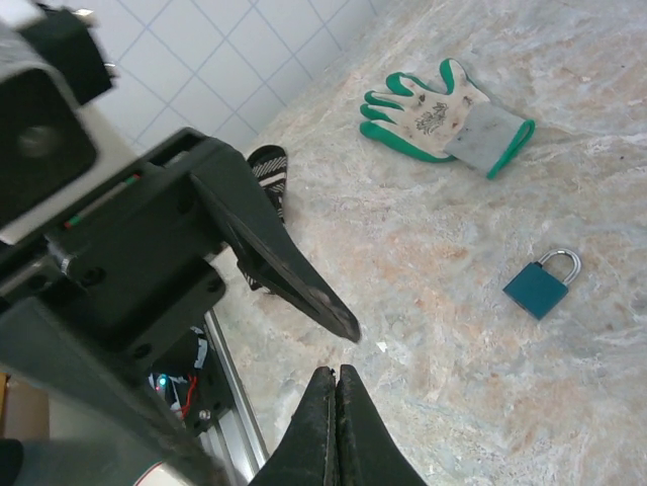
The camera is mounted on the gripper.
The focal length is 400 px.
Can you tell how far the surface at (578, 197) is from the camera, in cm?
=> 35.0 cm from the camera.
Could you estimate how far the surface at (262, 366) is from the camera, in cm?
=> Roughly 45.6 cm.
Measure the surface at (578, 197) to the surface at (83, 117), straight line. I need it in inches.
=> Roughly 14.9 in in a straight line.
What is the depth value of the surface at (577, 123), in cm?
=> I'd estimate 37.9 cm.
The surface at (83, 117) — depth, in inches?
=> Around 4.3 in.
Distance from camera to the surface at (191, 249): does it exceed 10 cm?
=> yes
